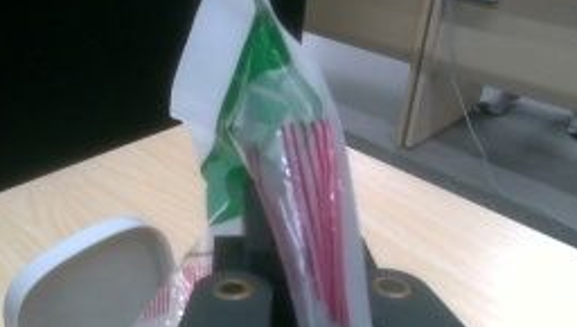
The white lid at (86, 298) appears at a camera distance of 19 cm.
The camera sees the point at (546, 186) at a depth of 173 cm.
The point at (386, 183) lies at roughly 57 cm from the camera.
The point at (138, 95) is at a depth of 88 cm.
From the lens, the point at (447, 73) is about 171 cm away.
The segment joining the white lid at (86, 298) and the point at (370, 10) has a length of 174 cm.
